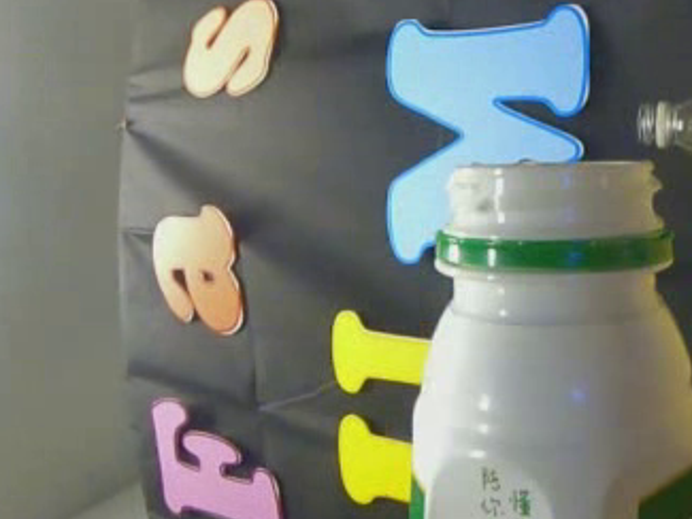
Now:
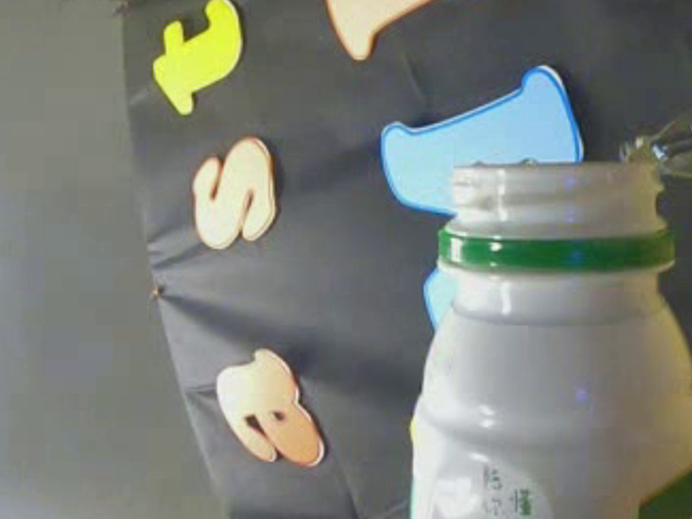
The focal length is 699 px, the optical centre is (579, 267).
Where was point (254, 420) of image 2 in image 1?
[181, 275]
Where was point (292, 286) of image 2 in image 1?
[260, 149]
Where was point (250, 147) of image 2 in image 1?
[260, 7]
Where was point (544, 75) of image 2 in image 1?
[573, 14]
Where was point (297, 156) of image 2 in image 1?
[304, 26]
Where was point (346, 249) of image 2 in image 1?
[325, 126]
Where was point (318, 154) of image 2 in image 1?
[326, 29]
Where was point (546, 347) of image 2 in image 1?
moved
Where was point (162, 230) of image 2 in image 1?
[149, 66]
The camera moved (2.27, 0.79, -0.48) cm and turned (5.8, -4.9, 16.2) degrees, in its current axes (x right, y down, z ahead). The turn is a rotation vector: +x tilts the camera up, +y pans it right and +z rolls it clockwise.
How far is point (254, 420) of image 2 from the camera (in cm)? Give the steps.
Match in image 1: (181, 275)
Lens distortion: too large to triangulate
Estimated depth ≈ 112.3 cm
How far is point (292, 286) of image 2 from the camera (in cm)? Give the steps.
Match in image 1: (260, 149)
Lens distortion: too large to triangulate
Estimated depth ≈ 105.6 cm
